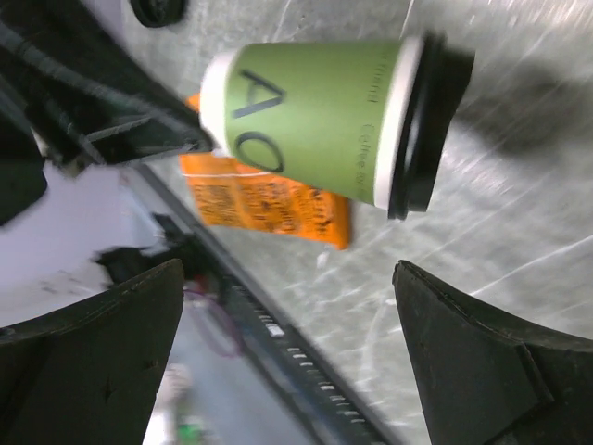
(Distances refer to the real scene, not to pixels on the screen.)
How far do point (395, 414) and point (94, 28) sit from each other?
0.40m

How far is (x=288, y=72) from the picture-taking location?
161mm

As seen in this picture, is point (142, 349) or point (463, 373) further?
point (142, 349)

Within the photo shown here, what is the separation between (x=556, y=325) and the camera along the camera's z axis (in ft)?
0.77

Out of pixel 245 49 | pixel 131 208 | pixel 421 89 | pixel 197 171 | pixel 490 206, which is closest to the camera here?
pixel 421 89

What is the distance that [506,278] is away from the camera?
24.9 cm

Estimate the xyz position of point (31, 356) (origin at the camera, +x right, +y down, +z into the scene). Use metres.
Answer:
(-0.049, 0.025, 0.065)

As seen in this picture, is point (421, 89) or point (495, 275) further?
point (495, 275)

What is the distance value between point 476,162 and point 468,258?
0.07 metres

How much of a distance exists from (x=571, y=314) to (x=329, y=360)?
0.856ft

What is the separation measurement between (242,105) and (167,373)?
811 mm

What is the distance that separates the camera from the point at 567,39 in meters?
0.19

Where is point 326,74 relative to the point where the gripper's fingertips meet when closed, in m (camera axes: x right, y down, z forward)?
(0.015, -0.079, 0.002)

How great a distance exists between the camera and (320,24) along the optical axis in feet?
1.00

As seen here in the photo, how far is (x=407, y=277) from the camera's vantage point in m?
0.13

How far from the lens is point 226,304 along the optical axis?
56.9cm

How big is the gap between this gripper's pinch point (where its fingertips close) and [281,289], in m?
0.31

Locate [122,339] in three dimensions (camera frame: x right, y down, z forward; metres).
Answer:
(-0.049, 0.032, 0.097)

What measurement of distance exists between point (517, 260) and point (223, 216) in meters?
0.32

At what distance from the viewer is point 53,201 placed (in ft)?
2.31

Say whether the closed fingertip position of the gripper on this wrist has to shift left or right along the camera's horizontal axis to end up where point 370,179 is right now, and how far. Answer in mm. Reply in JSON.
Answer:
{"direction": "right", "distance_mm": 34}

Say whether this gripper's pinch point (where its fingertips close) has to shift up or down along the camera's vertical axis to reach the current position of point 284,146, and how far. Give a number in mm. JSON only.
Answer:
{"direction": "up", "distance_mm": 53}

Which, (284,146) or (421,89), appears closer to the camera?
(421,89)

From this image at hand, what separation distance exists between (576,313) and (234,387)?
22.00 inches

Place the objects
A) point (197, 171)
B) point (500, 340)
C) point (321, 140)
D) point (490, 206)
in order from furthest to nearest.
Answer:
point (197, 171), point (490, 206), point (321, 140), point (500, 340)

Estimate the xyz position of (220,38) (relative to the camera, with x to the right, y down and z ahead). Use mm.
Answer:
(-93, -205, 408)

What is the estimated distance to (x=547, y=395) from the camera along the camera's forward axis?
2.23 inches
